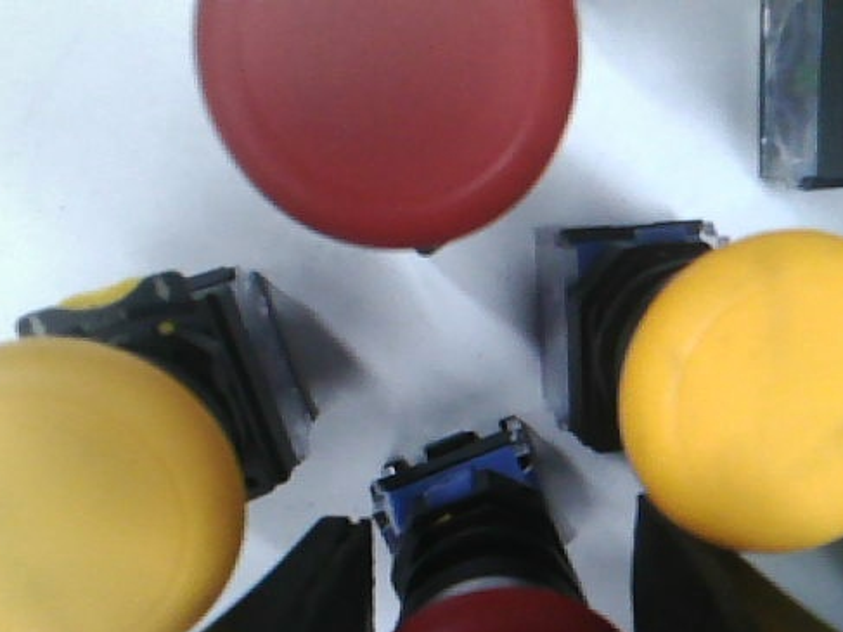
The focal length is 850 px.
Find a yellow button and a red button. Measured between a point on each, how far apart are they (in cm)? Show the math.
Yellow button: at (785, 373), depth ≈ 9.6 cm
Red button: at (392, 122), depth ≈ 8.5 cm
Offset in the image plane ≈ 5.0 cm
Depth offset = 9.6 - 8.5 = 1.1 cm
Distance = √(offset in the image plane² + depth offset²) = √(5.0² + 1.1²) = 5.1 cm
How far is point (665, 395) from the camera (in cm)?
9.6
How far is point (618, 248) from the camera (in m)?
0.14
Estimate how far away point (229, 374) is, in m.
0.13
